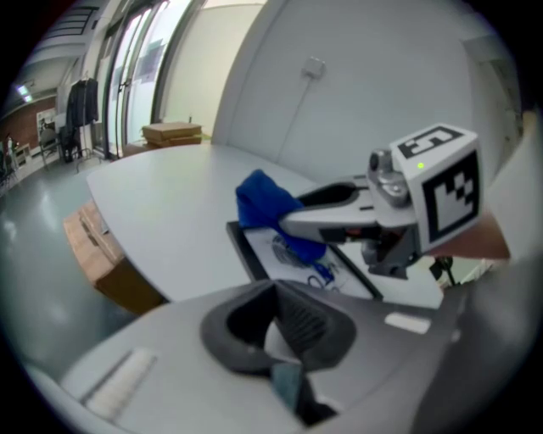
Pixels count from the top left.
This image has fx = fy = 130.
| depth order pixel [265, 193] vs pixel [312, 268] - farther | Pixel [312, 268]. |
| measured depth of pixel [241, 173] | 34.5 cm. |
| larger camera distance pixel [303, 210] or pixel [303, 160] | Pixel [303, 160]. |
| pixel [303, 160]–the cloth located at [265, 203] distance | 54.6 cm. |
